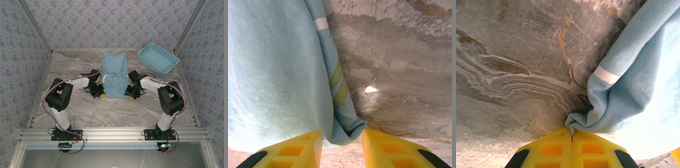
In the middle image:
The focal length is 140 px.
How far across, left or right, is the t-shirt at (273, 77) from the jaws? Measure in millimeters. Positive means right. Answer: -43
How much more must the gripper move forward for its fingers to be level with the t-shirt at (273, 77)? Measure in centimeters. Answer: 1.0
